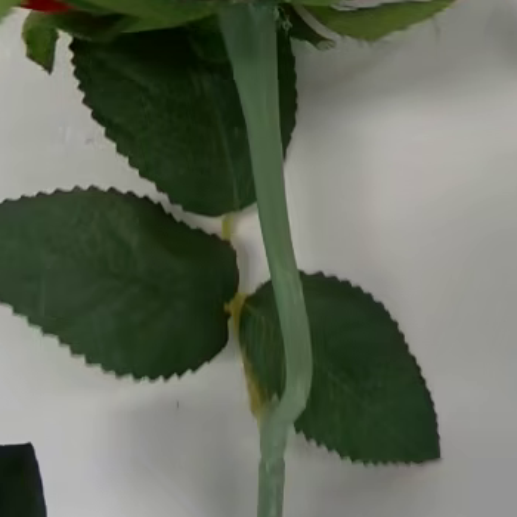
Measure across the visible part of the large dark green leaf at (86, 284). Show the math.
Actual size: about 2.9 cm
Endpoints: (58, 337), (134, 197)
Size in pixels = sqrt((134 - 58)^2 + (337 - 197)^2) = 159 px
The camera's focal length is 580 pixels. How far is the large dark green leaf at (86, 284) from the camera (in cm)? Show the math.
Depth = focal length * actual size / size in pixels = 580 * 2.9 / 159 = 10.6 cm
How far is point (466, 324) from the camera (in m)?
0.13
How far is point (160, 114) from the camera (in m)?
0.11
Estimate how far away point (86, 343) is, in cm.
10.4
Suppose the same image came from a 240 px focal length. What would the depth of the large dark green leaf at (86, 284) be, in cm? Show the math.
Depth = focal length * actual size / size in pixels = 240 * 2.9 / 159 = 4.4 cm
